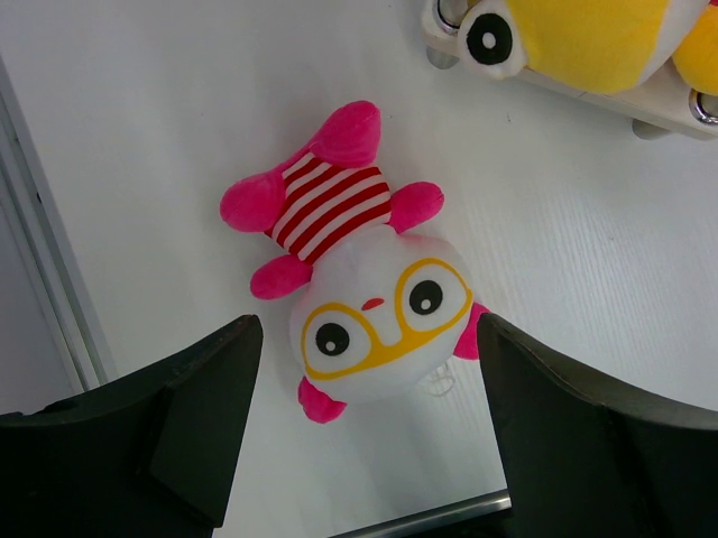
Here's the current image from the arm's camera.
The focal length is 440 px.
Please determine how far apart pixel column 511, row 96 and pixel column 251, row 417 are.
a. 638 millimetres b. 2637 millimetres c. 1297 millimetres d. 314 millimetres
d.

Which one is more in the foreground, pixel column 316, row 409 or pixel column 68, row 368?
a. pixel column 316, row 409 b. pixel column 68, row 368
a.

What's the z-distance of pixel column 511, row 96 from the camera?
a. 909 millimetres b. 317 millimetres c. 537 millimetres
b.

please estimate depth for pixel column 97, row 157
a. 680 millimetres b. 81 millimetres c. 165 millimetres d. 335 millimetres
d.

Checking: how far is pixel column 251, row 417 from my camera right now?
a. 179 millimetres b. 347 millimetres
b.

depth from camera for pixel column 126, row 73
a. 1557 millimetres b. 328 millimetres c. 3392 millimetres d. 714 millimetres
b.

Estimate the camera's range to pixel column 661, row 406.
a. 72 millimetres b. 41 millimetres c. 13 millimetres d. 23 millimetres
a.

